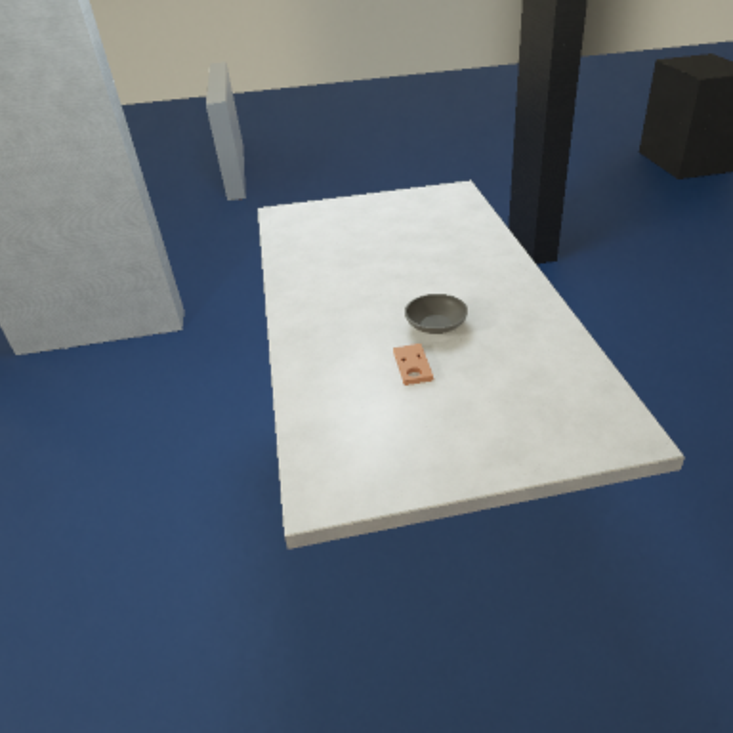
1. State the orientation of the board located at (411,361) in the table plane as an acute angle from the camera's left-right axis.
~81°
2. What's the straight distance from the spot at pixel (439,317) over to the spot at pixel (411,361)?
~15.0 centimetres
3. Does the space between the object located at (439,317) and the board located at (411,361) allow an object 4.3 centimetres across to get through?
no
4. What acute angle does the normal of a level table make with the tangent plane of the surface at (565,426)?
~90°
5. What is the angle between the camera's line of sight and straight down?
~52°
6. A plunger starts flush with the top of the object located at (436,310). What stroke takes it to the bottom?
~2.9 centimetres
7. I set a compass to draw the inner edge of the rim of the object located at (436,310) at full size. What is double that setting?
~10.7 centimetres
